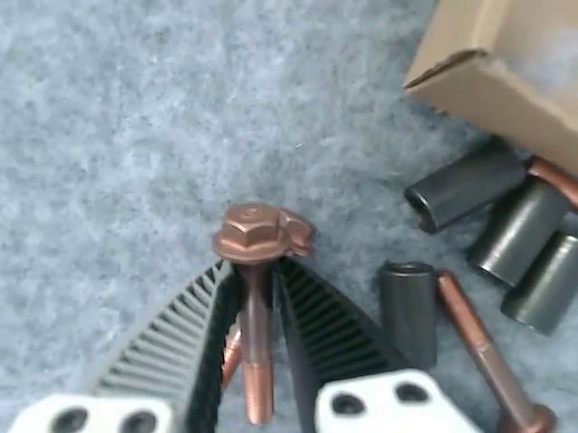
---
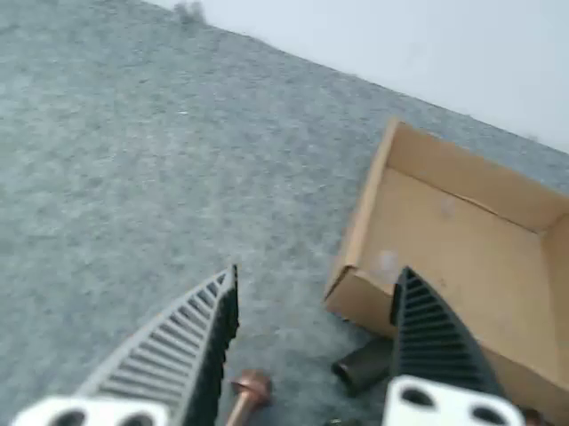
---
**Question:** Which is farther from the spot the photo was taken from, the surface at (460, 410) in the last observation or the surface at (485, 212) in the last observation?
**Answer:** surface at (485, 212) in the last observation

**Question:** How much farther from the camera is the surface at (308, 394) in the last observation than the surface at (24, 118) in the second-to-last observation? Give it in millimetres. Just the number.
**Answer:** 79

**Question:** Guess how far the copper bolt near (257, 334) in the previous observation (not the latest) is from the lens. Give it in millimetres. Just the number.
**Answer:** 123

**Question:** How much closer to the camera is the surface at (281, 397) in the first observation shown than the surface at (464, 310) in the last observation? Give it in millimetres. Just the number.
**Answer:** 123

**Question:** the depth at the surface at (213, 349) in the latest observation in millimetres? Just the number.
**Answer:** 96

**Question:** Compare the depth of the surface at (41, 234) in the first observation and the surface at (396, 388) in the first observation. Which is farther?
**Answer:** surface at (41, 234) in the first observation

